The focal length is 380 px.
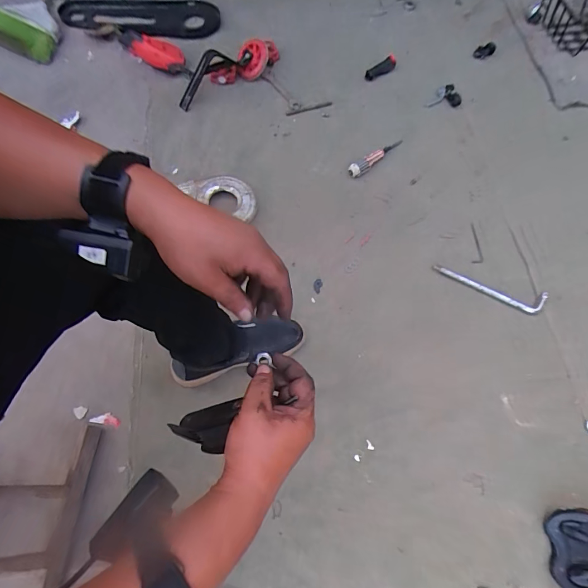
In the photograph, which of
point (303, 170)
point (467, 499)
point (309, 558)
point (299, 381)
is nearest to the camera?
point (299, 381)

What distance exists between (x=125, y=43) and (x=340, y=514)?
1.405m

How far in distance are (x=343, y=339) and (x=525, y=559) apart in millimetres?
481

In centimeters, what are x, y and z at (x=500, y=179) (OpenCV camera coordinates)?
(49.0, -27.1, 90.3)

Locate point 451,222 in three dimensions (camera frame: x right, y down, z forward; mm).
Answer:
(368, -167, 886)

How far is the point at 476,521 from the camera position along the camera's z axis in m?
0.671

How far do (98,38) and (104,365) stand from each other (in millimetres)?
1067

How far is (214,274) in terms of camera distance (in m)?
0.324

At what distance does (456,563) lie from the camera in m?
0.638

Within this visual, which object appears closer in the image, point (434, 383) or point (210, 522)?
point (210, 522)

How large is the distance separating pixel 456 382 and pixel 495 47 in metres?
0.939

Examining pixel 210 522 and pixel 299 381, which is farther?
pixel 299 381

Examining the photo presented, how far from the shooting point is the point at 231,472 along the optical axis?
321 mm

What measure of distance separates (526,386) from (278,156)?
0.800 m

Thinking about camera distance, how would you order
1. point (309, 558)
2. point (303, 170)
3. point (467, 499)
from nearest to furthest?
point (309, 558), point (467, 499), point (303, 170)

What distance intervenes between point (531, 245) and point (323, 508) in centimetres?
71.2

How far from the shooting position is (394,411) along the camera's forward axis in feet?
2.401

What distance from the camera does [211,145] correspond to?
1.054 metres

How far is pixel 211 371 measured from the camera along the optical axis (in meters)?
0.717

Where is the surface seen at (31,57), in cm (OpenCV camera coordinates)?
(-76.5, -68.9, 110.6)

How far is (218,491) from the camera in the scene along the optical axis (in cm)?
31.3

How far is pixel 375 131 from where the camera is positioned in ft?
3.431

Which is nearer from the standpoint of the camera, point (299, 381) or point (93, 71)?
point (299, 381)
